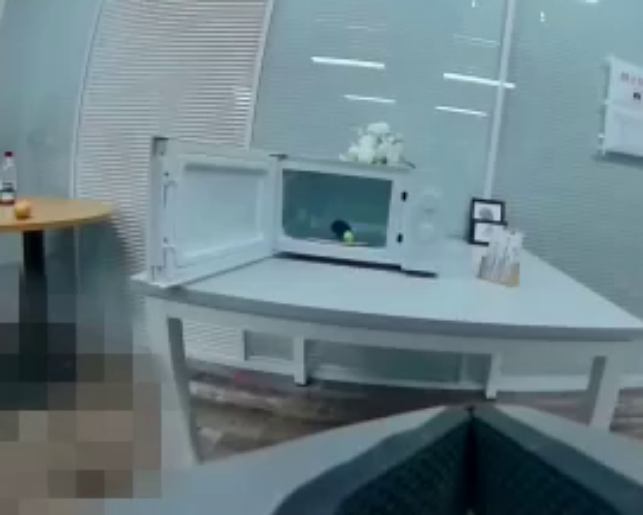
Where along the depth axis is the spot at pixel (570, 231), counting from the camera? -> Approx. 1.334 metres
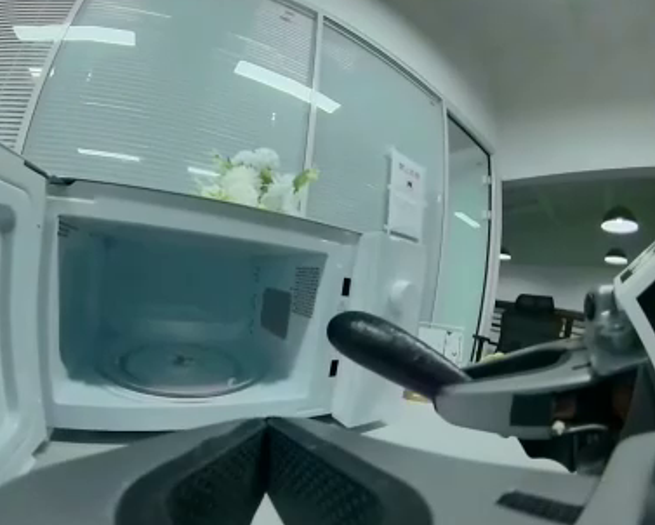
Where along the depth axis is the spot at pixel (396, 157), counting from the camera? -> Approx. 1.482 metres
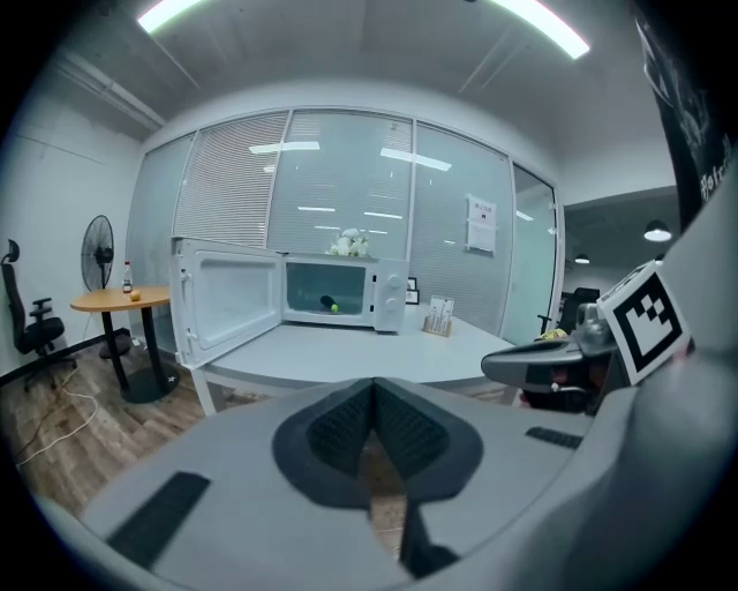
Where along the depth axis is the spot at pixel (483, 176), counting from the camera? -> Approx. 1.262 metres
